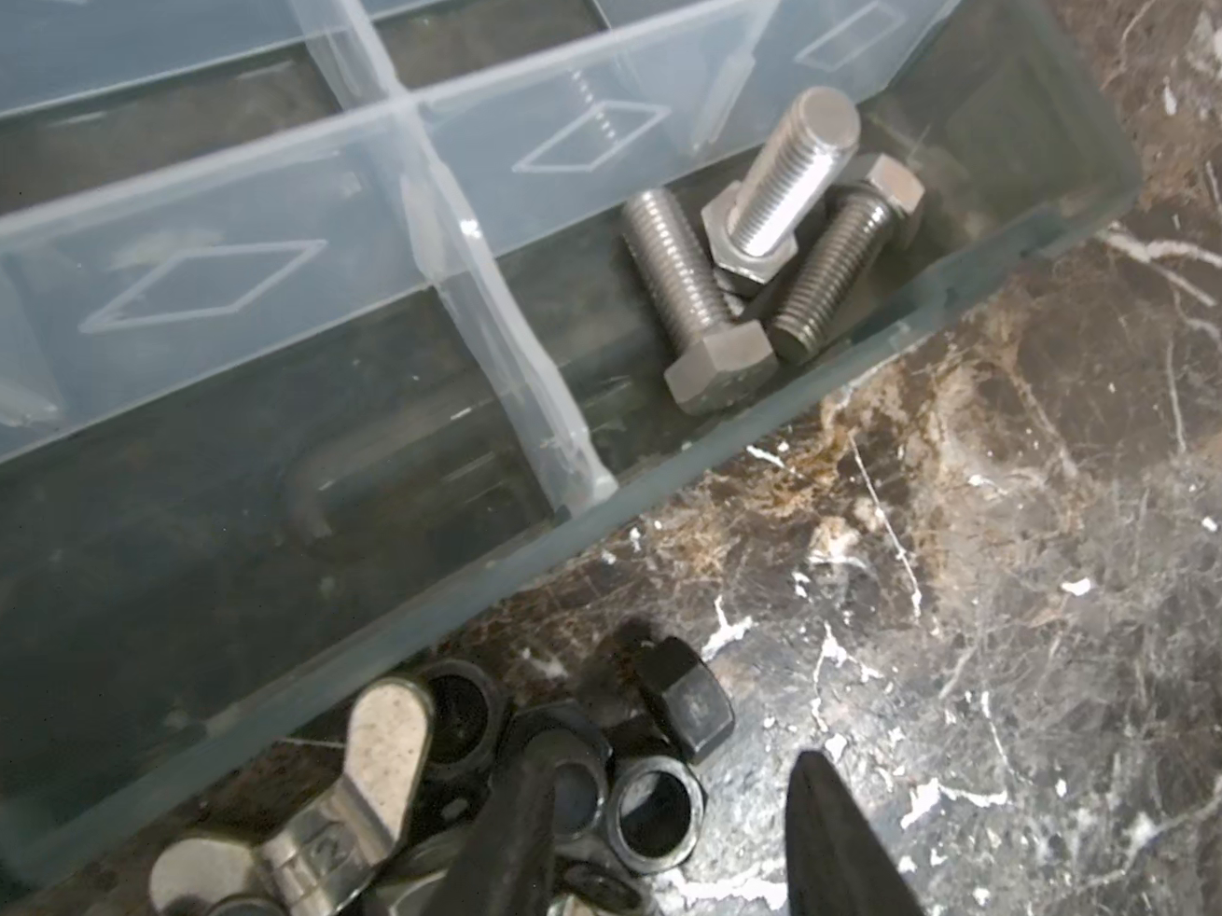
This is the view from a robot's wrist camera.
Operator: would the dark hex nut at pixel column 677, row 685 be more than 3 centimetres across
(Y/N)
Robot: N
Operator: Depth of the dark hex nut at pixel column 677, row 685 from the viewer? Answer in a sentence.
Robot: The camera is separated from the dark hex nut at pixel column 677, row 685 by 12.3 centimetres.
